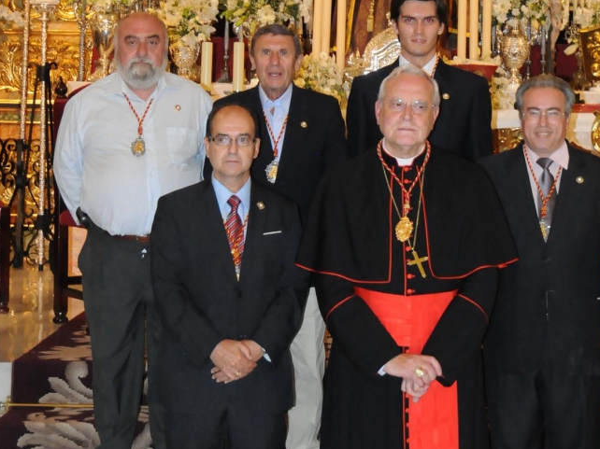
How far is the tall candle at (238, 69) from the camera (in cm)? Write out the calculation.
Edges: (238, 41), (238, 91)
Real span ≈ 29.1 cm
Span in the image = 91 − 41 = 50 px
Focal length ≈ 1090 px
Distance from the camera = focal length × real span / span in the image = 1090 × 29.1 / 50 = 634.4 cm
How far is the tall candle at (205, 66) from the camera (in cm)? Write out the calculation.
Edges: (206, 41), (205, 89)
Real span ≈ 29.8 cm
Span in the image = √((206 − 205)² + (89 − 41)²) = 48 px
Distance from the camera = focal length × real span / span in the image = 1090 × 29.8 / 48 = 676.7 cm
